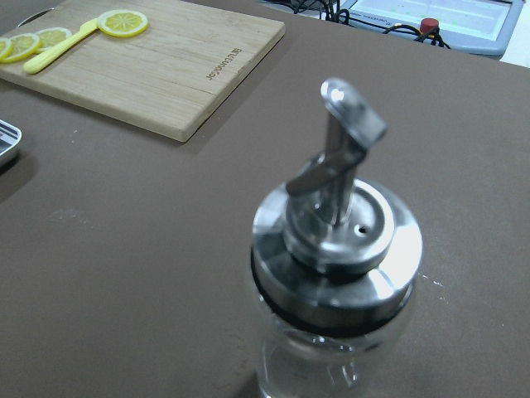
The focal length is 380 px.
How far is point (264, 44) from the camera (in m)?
0.469
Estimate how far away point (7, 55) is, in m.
0.454
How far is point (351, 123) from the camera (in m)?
0.087
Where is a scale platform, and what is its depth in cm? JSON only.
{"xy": [475, 26], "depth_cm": 65.7}
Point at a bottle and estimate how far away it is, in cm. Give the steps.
Position in the image: (335, 256)
Endpoints: (252, 232), (421, 251)
Size in pixels = √((421 - 252)² + (251 - 232)²) = 170 px
Real size ≈ 4.9 cm
Distance from the camera = focal length · real size / size in pixels = 380 · 4.9 / 170 = 11.0 cm
